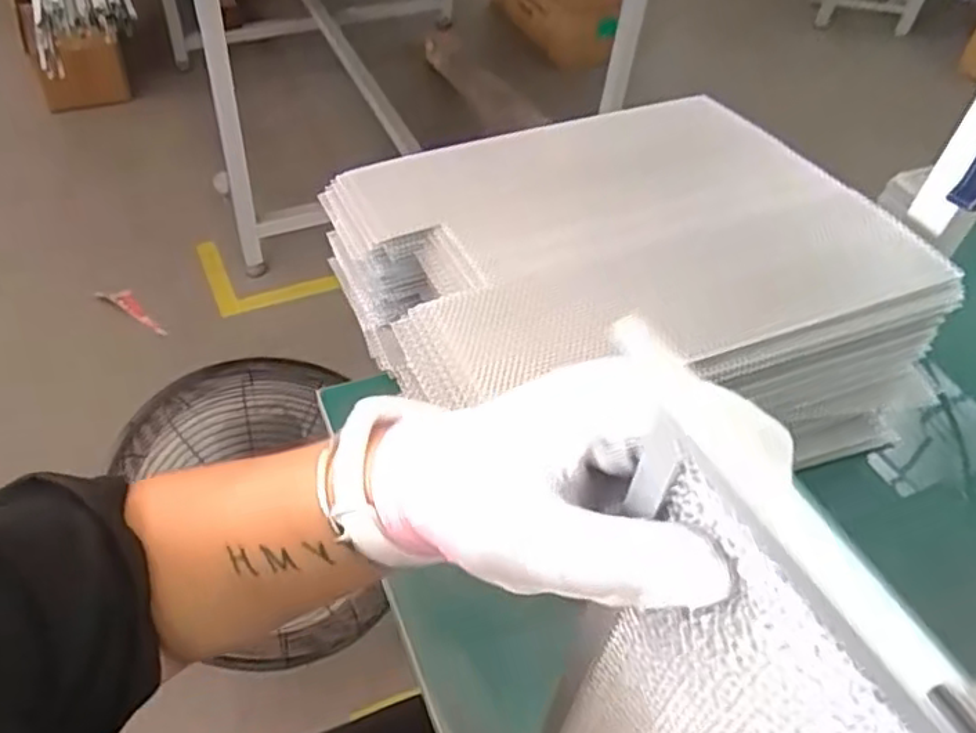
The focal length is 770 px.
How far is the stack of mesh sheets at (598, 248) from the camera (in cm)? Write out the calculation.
Edge pixels: (319, 199), (961, 300)
Real span: about 49.0 cm
Apparent span = sqrt((961 - 319)^2 + (300 - 199)^2) = 650 px
Depth = focal length * real span / apparent span = 770 * 49.0 / 650 = 58.0 cm
